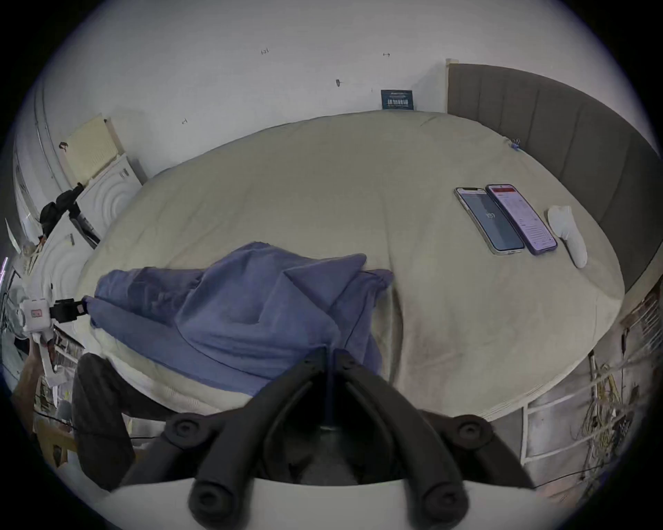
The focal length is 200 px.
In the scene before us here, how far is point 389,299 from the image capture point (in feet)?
0.639

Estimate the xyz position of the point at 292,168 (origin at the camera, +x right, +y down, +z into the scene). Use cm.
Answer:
(-9.0, -22.4, 41.4)

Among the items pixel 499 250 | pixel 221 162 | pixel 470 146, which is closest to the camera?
pixel 499 250

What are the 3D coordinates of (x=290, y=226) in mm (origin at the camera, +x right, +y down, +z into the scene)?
(-62, -59, 288)

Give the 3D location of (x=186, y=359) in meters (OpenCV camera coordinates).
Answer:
(-0.161, 0.105, 0.163)

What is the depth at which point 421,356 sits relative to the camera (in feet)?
0.508

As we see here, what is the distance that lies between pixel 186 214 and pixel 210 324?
0.377 m

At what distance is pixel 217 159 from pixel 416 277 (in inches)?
34.52

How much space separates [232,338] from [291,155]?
487 millimetres

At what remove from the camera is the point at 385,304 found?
0.192 meters

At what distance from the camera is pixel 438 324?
0.555 feet

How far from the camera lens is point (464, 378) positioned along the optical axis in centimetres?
13.3

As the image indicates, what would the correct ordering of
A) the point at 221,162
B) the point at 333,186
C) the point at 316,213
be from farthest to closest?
1. the point at 221,162
2. the point at 333,186
3. the point at 316,213

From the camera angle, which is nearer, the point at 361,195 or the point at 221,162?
the point at 361,195

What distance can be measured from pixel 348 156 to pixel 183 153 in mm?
1317

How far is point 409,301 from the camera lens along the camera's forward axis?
0.190 metres

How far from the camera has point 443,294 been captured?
187mm

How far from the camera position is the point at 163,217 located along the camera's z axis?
42.6cm

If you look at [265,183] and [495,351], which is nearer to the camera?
[495,351]

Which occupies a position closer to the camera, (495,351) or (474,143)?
(495,351)

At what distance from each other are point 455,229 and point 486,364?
0.582 ft

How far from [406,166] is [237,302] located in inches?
14.97

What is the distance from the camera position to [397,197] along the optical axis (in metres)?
0.291
